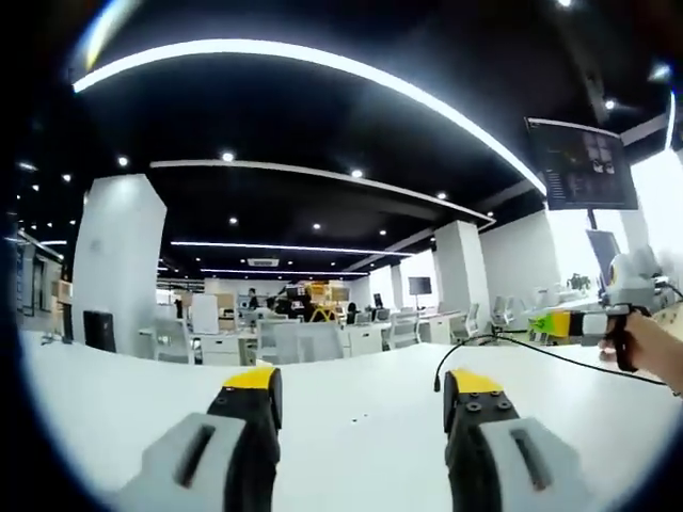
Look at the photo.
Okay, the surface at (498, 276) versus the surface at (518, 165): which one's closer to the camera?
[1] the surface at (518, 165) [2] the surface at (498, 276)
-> 1
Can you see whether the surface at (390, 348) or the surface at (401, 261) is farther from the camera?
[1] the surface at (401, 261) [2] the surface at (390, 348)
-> 1
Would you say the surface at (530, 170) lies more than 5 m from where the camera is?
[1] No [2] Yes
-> 1
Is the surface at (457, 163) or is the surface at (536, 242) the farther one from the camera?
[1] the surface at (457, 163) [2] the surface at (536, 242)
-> 2
